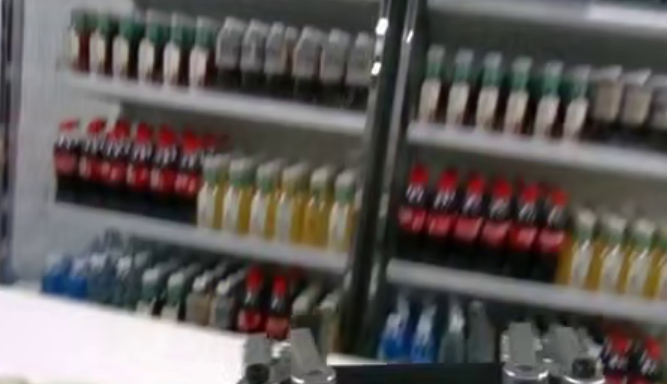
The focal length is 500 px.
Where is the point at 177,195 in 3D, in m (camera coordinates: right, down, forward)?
(-0.420, 0.011, 1.416)

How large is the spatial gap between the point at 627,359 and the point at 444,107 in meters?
0.790

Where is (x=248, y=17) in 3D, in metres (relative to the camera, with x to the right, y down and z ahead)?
(-0.264, -0.552, 1.638)

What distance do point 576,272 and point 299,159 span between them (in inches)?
35.51

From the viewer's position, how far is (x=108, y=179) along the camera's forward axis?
56.76 inches

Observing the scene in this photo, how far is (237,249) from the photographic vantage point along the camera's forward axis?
1.344m

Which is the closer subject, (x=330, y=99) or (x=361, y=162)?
(x=361, y=162)

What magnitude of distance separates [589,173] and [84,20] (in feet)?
4.982

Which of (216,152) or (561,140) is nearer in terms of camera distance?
(561,140)

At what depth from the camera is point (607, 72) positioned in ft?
3.869

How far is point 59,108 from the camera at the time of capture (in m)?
1.627

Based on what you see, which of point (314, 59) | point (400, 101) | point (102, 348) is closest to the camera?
point (102, 348)

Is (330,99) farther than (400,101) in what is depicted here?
Yes

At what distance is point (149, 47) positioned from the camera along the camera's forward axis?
1427 mm

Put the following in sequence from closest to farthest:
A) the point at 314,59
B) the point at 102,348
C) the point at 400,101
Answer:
the point at 102,348, the point at 400,101, the point at 314,59

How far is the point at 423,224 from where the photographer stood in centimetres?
126.4

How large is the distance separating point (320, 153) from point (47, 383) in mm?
1213

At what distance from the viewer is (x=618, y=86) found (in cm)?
115.8

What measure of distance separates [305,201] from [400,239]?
0.899ft

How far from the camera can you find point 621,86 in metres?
1.158

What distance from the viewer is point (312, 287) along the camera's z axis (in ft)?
4.810

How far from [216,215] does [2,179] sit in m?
0.563

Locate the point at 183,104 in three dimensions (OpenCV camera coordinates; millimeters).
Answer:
(-392, -232, 1385)
